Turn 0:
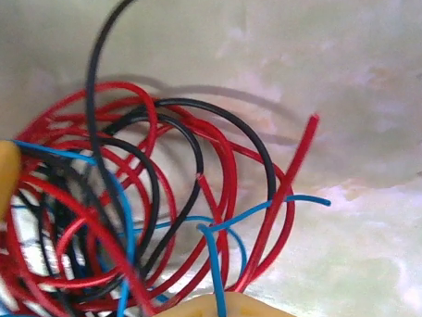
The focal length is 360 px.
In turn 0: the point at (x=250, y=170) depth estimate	16.3 cm.
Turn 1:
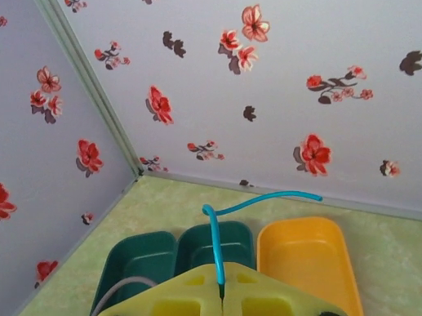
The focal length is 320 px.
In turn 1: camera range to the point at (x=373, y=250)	62.3 cm.
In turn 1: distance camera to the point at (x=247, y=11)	58.8 cm.
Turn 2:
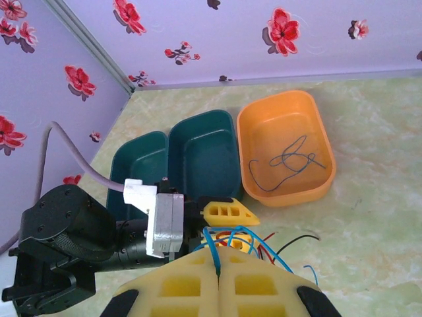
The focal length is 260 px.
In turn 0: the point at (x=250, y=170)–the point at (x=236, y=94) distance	3.4 cm.
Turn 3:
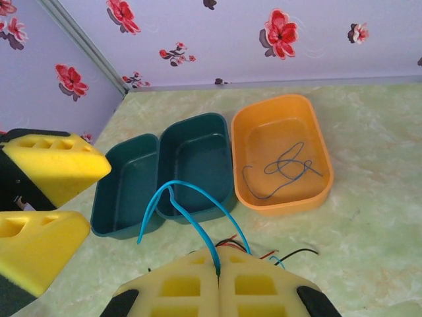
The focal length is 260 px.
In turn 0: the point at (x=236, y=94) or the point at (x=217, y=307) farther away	The point at (x=236, y=94).
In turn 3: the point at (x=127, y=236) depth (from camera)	54.2 cm.
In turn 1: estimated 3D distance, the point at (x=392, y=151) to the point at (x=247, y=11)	39.4 cm.
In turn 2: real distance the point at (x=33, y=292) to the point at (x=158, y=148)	47.4 cm.
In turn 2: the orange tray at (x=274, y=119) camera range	60.0 cm.
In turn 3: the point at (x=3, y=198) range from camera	17.5 cm.
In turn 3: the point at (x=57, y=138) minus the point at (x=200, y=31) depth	-46.5 cm.
